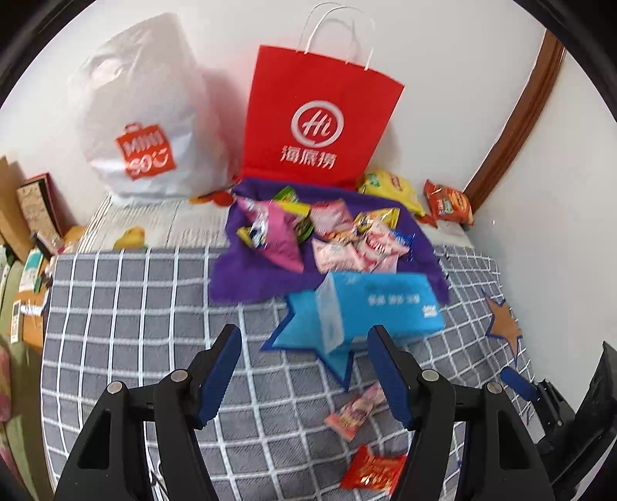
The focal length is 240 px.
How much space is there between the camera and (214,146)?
0.33 meters

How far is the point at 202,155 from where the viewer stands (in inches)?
12.35

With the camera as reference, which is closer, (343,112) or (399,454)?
(399,454)

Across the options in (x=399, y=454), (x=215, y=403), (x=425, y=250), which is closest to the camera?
(x=215, y=403)

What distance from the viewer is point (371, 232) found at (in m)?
0.35

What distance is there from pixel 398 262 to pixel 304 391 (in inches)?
10.40

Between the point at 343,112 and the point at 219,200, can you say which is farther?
the point at 219,200

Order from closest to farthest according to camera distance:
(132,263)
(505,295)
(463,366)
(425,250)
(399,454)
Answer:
(399,454) → (132,263) → (463,366) → (425,250) → (505,295)

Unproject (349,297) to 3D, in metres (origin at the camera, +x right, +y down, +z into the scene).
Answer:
(0.049, 0.032, 0.254)

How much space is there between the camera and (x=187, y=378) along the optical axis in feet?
0.23

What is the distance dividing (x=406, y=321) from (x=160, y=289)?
0.30m

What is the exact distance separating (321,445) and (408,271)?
0.30m

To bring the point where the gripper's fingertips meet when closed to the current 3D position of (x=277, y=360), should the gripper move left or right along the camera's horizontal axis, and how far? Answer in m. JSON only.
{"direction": "left", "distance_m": 0.029}

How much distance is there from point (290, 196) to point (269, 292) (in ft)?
0.48

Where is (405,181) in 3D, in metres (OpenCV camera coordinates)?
(0.257, -0.218, 0.532)

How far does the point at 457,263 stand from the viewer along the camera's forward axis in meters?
0.44

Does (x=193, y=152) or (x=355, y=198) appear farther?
(x=355, y=198)

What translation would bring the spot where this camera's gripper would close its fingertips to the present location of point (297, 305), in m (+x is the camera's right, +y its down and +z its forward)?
(-0.008, 0.013, 0.167)

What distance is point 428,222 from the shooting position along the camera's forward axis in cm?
52.4

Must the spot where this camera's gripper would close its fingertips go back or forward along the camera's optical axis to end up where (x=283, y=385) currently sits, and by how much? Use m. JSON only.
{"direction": "forward", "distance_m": 0.102}

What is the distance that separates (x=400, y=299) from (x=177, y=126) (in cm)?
37.1

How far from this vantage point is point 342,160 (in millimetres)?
388

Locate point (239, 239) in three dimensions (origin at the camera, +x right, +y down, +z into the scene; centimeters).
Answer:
(-8.2, -3.7, 29.3)

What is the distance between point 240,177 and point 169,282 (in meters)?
0.26

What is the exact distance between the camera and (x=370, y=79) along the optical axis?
26.1 cm

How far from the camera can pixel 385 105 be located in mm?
298

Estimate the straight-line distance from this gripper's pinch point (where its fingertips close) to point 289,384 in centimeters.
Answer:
13.9
